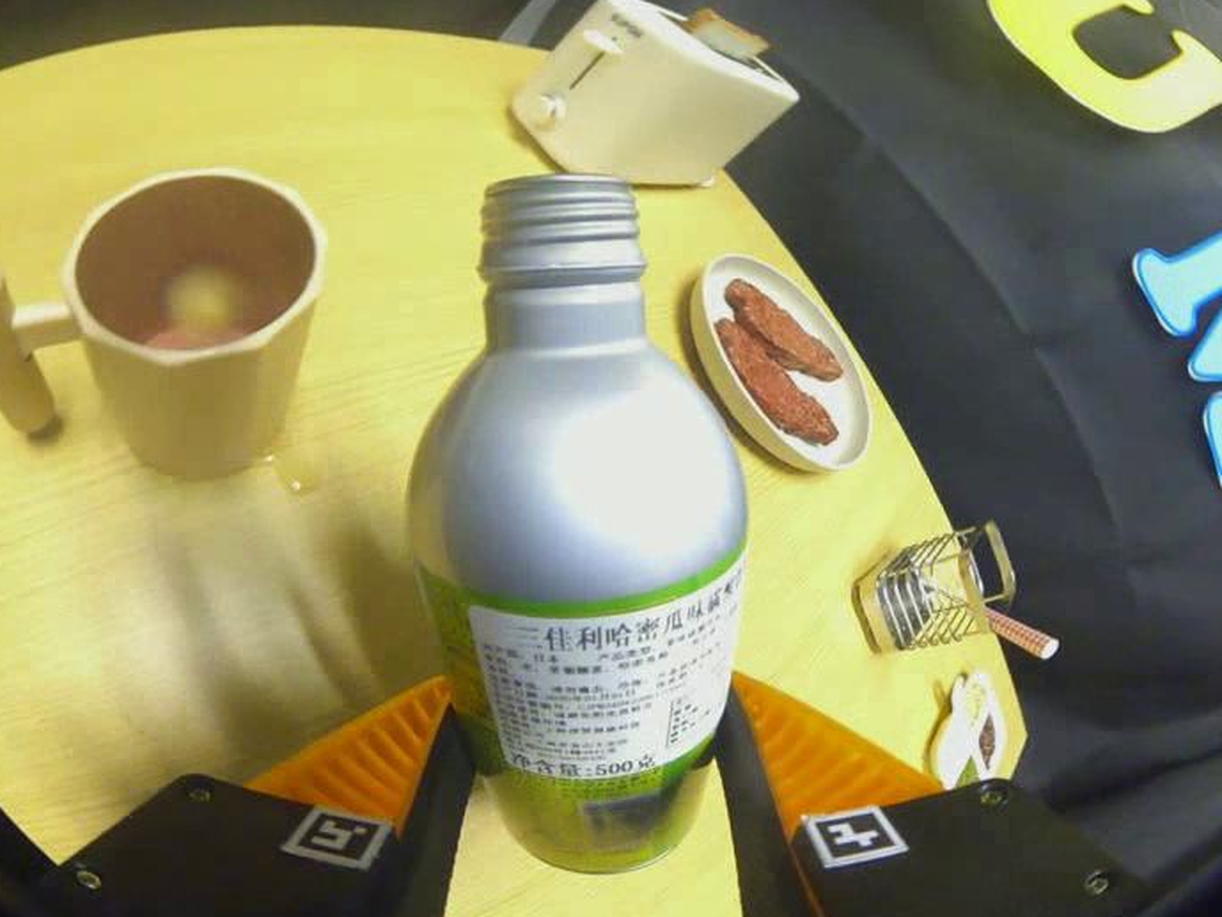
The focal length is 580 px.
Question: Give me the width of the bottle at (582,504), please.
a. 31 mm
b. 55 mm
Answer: b. 55 mm

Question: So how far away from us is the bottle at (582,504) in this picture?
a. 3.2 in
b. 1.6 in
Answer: a. 3.2 in

